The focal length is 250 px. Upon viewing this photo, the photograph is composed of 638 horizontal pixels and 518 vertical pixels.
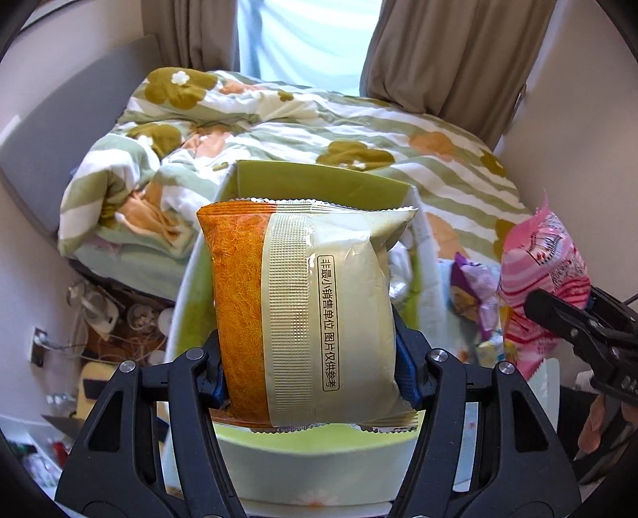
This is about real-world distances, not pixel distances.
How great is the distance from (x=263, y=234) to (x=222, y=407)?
0.222ft

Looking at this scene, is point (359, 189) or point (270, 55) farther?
point (270, 55)

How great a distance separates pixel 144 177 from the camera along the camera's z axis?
61.1 centimetres

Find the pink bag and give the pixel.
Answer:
[542,274]

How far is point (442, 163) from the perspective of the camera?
0.911 meters

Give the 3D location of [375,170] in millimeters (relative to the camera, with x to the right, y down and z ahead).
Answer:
(187, -253, 774)

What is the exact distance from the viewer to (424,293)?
29.1 cm

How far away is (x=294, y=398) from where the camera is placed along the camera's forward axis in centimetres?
7.1

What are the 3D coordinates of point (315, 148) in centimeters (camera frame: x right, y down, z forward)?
(-1.4, -39.0, 91.9)

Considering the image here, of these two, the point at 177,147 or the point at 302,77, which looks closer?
the point at 177,147

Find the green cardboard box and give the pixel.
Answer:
(318, 455)

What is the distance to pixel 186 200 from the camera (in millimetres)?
529

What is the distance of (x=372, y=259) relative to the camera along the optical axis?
0.286 feet

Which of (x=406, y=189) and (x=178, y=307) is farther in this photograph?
(x=406, y=189)

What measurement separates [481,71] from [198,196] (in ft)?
5.387

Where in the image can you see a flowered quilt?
[319,127]

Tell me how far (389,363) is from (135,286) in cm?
96.4

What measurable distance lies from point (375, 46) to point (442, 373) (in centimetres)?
144.9

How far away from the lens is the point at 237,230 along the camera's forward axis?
0.088m

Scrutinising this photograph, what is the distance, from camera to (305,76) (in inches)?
49.24
